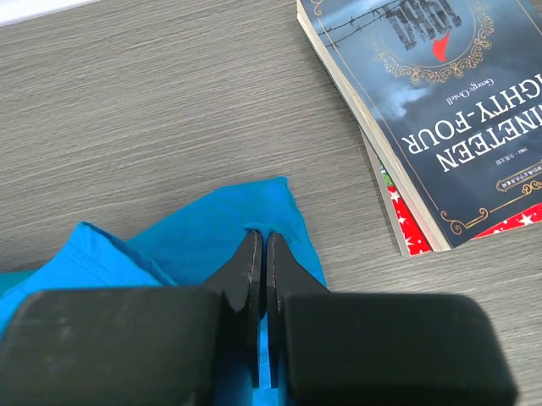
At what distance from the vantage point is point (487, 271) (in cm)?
24.2

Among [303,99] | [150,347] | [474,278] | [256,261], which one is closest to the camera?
[150,347]

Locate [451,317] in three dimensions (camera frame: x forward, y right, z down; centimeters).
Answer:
(3.3, 1.8, 1.2)

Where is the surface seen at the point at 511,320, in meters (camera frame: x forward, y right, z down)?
(0.235, 0.172, 0.084)

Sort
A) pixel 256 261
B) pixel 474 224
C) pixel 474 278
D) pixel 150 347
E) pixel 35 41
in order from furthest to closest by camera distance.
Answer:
pixel 35 41
pixel 474 278
pixel 474 224
pixel 256 261
pixel 150 347

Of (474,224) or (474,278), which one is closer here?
(474,224)

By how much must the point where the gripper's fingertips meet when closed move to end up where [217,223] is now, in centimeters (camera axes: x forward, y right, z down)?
(8.9, -3.7, -0.3)

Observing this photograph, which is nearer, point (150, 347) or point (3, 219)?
point (150, 347)

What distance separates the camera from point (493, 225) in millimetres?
209

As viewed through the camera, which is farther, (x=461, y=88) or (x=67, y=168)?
(x=67, y=168)

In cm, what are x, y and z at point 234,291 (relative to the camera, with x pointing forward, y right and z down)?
(8.2, -0.9, 2.2)

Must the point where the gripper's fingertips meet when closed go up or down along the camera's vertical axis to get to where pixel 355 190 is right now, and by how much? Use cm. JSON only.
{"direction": "up", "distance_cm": 2.7}

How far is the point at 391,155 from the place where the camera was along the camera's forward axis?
8.72 inches

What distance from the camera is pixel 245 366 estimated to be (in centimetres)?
6.5

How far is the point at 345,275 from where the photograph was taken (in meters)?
0.251

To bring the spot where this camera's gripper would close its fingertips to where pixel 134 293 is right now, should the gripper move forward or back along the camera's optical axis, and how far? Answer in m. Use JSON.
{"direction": "back", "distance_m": 0.114}

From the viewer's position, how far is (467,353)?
31 mm

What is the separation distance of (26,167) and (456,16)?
1.209 ft

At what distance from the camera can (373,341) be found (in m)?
0.032

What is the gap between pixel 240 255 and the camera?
4.44 inches

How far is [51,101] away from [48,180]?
0.074 meters

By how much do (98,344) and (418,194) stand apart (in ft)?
0.685

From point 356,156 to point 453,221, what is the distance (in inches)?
3.51

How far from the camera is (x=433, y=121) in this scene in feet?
0.732

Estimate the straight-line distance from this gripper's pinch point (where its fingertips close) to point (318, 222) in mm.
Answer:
116

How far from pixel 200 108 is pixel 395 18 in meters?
0.167

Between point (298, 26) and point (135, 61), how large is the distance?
0.150 metres
